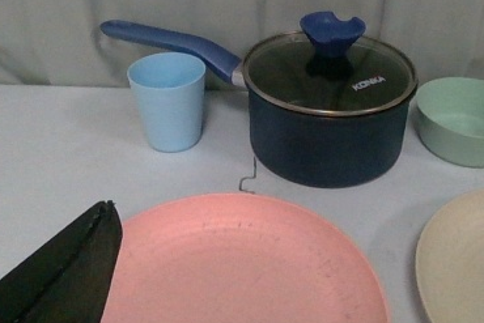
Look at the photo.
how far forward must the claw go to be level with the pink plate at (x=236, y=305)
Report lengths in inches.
~7.0 inches
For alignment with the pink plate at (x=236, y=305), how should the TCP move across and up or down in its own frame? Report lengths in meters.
0.037 meters left, 0.255 meters down
